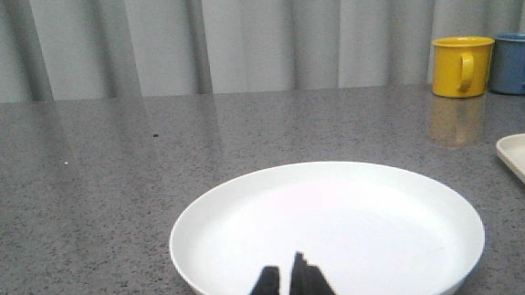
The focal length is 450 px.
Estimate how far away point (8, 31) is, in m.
0.683
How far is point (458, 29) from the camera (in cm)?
64.7
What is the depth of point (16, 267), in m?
0.284
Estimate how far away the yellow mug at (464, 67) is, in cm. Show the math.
Real size ≈ 6.5 cm
Opposite edges: (435, 67), (488, 67)
Size in the image = 488 − 435 = 53 px
Distance from the camera = focal length × real size / size in the image = 450 × 6.5 / 53 = 55.2 cm
